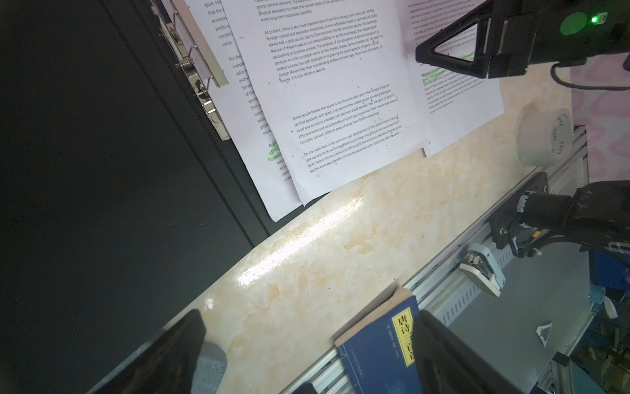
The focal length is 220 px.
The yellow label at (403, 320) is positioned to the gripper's right.
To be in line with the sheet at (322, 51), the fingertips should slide 2.1 centimeters right.
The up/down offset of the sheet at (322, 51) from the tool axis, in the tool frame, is 11.3 centimeters up.
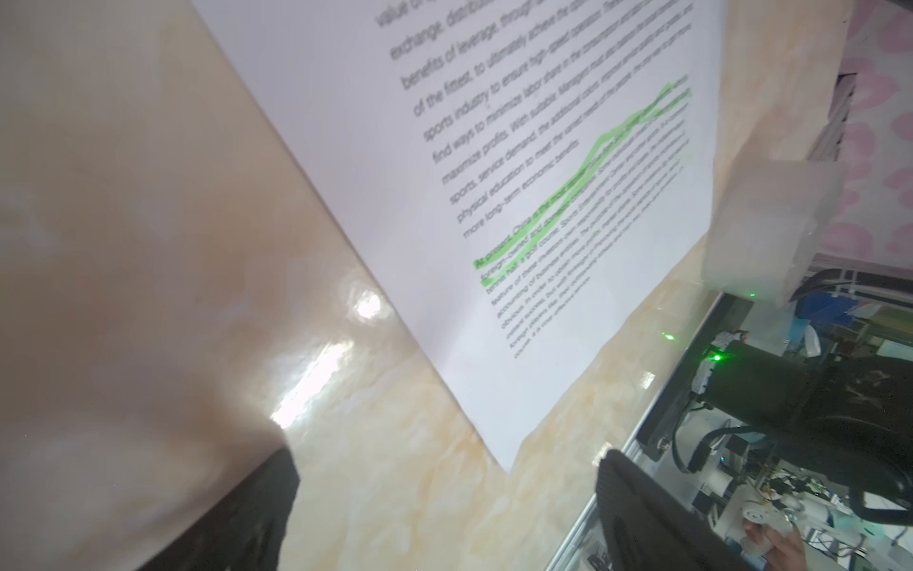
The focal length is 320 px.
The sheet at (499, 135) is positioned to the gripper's right.
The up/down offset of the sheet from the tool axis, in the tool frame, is 8.2 centimeters up.
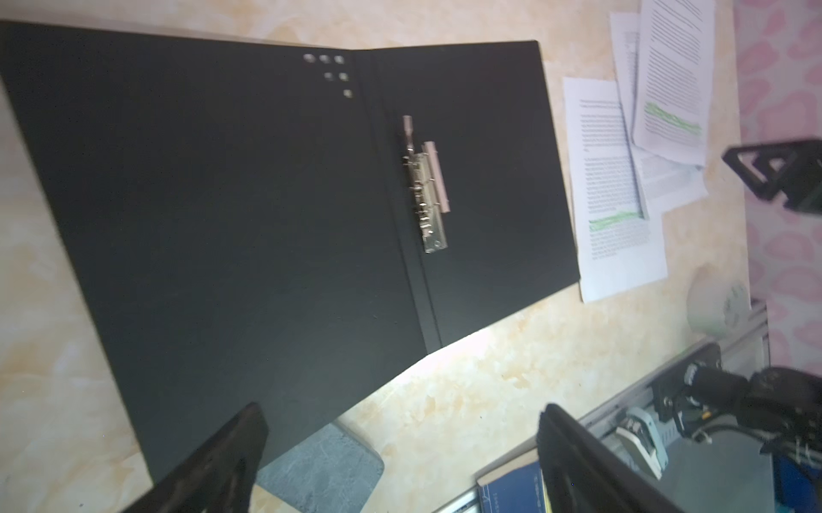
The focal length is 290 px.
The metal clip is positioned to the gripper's right.
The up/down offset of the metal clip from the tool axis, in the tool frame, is 3.4 centimeters up.
